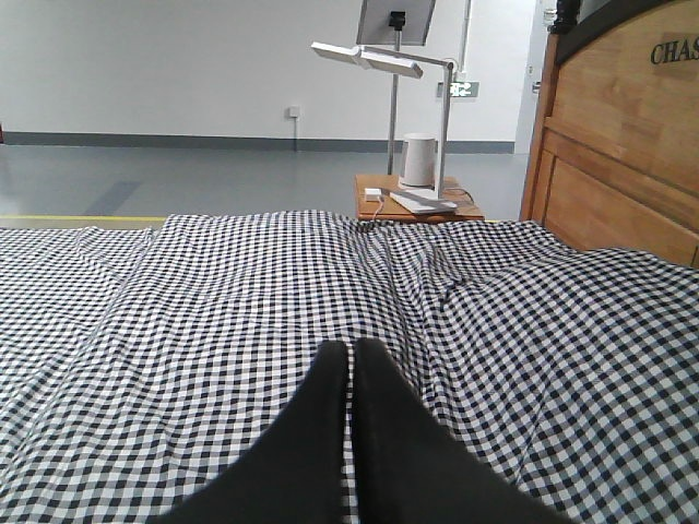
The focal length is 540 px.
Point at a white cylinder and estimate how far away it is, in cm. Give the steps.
Location: (417, 158)
Edge pixels: (416, 187), (421, 134)
Apparent size = √((421 - 416)² + (187 - 134)²) = 53 px
Actual size ≈ 18.8 cm
Depth = focal length · actual size / apparent size = 540 · 18.8 / 53 = 191.5 cm
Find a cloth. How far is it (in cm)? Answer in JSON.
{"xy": [274, 284], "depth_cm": 102.5}
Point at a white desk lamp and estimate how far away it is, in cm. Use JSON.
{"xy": [377, 57], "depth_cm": 146.5}
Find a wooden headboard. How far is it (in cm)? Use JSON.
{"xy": [612, 143], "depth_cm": 111.2}
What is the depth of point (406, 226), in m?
1.496
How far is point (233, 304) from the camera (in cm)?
96.3
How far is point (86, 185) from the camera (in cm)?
365.9
